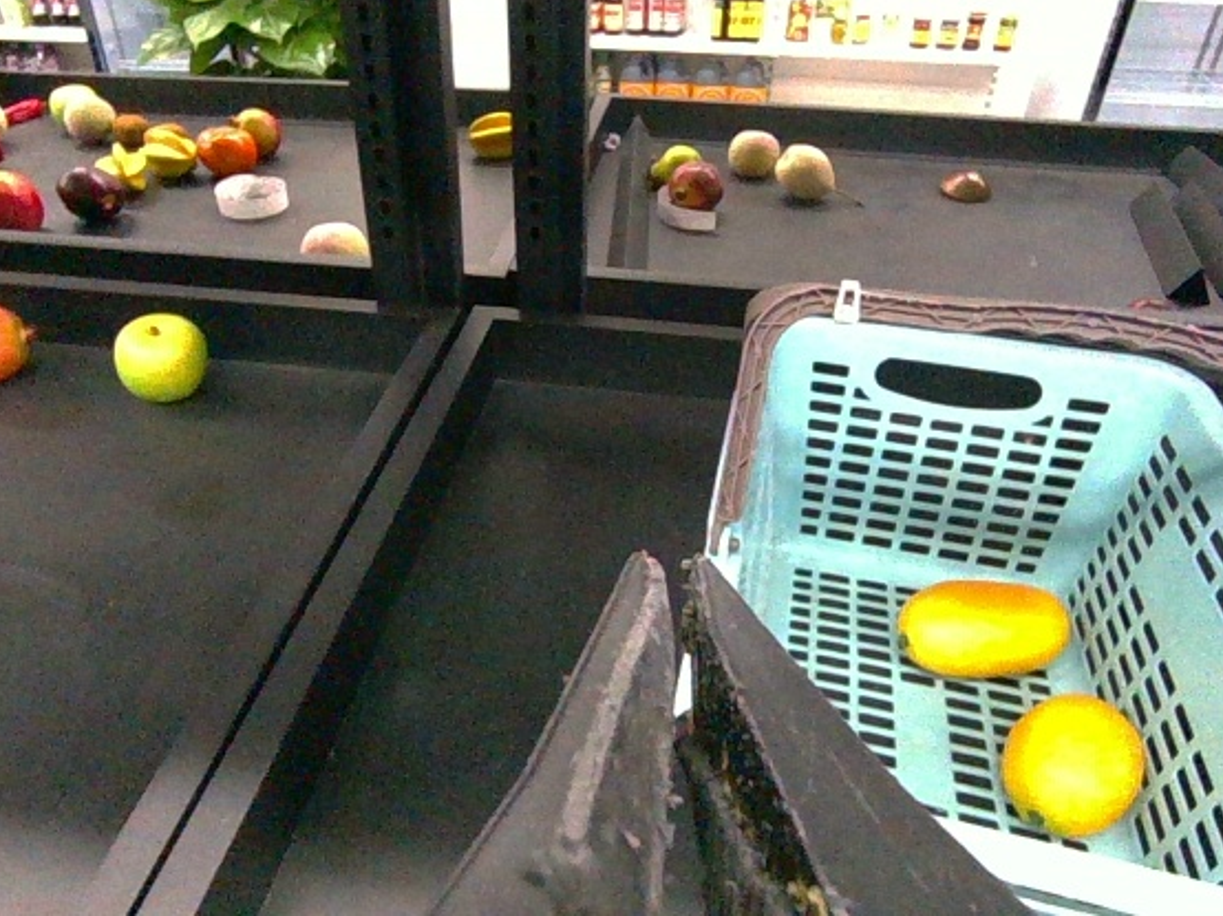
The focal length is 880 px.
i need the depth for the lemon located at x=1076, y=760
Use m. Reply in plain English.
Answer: Judging by eye, the lemon located at x=1076, y=760 is 0.468 meters from the camera.
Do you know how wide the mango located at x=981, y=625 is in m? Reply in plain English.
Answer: In reality, the mango located at x=981, y=625 is 0.061 meters wide.
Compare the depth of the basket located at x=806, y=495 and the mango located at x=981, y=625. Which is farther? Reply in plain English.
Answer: Seen from the camera, of the basket located at x=806, y=495 and the mango located at x=981, y=625 the further one is the basket.
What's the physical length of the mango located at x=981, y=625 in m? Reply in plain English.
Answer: The estimate for the length of the mango located at x=981, y=625 is 0.106 meters.
